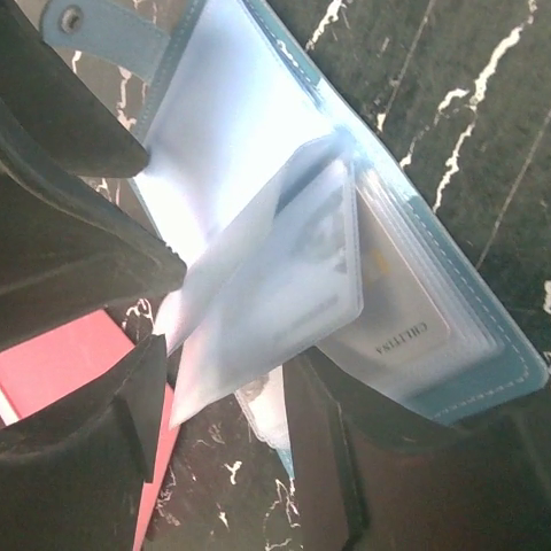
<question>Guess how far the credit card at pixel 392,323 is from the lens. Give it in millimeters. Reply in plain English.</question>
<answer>Looking through the camera, the credit card at pixel 392,323 is about 153 mm away.</answer>
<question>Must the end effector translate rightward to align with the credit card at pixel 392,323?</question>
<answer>yes</answer>
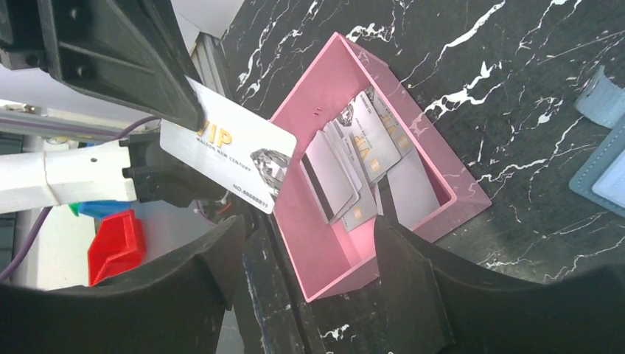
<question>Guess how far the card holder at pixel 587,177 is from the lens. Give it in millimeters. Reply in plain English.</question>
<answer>Looking through the camera, the card holder at pixel 587,177 is about 190 mm away.</answer>
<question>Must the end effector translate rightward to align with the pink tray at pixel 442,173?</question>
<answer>yes</answer>
